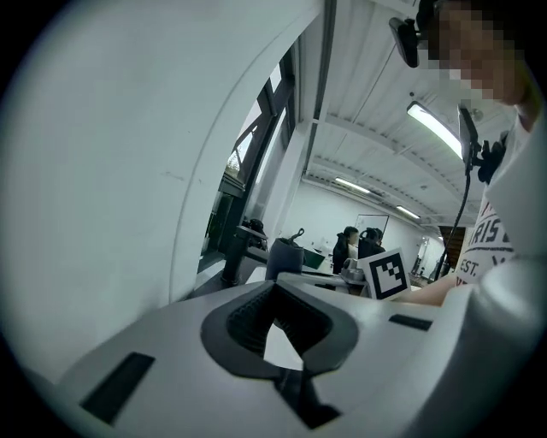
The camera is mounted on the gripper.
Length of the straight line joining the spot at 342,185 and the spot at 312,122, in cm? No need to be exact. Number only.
260
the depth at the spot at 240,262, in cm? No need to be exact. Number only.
38
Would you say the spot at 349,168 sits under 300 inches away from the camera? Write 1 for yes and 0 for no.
1
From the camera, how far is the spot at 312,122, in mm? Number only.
1994
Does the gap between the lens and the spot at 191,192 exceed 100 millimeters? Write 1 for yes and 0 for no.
1
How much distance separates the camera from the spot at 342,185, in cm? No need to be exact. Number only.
395
